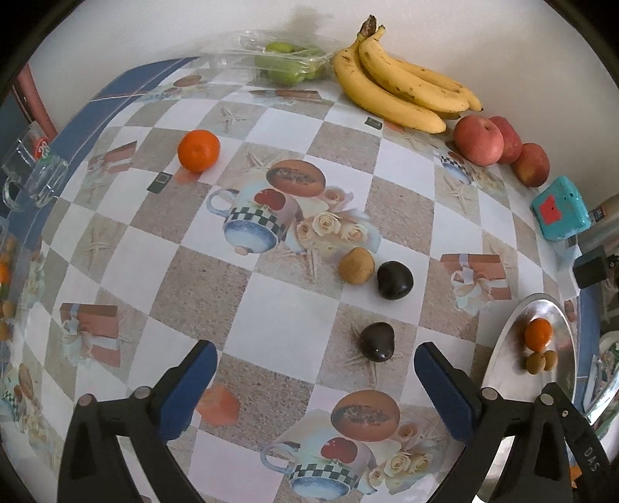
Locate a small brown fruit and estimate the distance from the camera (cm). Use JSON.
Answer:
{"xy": [357, 265], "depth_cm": 15.9}

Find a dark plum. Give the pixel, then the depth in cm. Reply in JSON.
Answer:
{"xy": [376, 341], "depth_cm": 14.5}

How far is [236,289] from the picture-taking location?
0.165 m

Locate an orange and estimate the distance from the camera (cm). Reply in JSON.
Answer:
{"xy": [198, 150], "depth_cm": 16.8}

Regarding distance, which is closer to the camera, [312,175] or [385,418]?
[385,418]

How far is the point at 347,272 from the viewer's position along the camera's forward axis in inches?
6.38

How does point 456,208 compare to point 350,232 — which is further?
point 456,208

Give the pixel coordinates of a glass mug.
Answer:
(35, 170)

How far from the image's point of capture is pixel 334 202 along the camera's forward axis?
196 mm

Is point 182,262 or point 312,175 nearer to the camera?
point 182,262

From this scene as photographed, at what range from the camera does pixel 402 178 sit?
0.212 metres

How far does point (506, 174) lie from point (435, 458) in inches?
15.59

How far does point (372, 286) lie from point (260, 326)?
88 mm

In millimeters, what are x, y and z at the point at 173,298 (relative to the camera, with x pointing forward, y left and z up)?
(156, 105, -19)

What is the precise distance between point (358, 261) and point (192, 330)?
0.416 feet

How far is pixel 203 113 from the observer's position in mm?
215

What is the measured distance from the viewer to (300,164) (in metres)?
0.204

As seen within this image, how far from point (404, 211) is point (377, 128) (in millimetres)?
118

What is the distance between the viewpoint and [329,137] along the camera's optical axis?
219 mm

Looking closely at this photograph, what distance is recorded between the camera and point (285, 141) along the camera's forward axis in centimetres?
21.1

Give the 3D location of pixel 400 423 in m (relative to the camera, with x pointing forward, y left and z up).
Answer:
(0.146, -0.066, -0.114)
